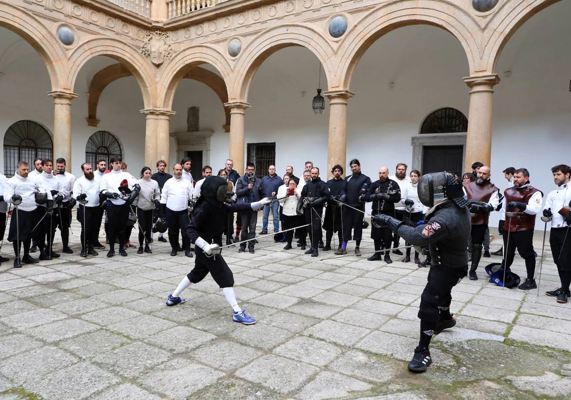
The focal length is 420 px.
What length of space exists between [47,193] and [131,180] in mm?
1390

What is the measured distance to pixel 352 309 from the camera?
4.70m

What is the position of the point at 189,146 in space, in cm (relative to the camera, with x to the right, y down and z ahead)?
(-417, -233, 1838)

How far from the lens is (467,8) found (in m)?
9.13

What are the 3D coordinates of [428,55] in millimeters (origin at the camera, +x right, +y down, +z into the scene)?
(4305, -4348, 12672)

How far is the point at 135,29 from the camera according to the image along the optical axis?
1363cm

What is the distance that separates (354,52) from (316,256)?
18.6 feet

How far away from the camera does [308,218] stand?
27.0ft

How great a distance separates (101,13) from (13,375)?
12405mm

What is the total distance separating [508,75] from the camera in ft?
37.9

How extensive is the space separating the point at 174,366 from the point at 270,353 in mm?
773

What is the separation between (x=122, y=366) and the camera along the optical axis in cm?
323

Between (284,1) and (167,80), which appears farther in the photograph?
(167,80)

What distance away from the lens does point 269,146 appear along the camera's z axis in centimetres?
1631

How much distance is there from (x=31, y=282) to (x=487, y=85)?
9172 millimetres

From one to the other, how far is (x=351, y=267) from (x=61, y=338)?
4385 millimetres

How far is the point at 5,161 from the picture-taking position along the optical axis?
14.9 meters

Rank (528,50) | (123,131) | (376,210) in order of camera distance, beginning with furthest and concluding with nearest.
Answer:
(123,131)
(528,50)
(376,210)

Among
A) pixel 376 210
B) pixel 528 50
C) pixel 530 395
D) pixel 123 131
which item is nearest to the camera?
pixel 530 395

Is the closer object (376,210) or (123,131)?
(376,210)

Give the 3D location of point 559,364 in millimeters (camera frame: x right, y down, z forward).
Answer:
(2223, 1331, 3428)

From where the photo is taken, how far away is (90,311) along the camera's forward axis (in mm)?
4484

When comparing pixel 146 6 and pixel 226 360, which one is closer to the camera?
pixel 226 360
